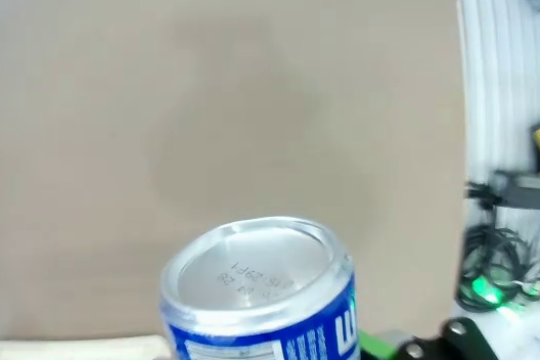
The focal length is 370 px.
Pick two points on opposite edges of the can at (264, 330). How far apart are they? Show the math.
True size ≈ 5.0 cm
Endpoints: (171, 338), (356, 324)
Size in the image = sqrt((356 - 171)^2 + (338 - 324)^2) = 186 px
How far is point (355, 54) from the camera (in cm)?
29.9
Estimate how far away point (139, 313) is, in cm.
37.4
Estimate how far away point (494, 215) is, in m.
0.50
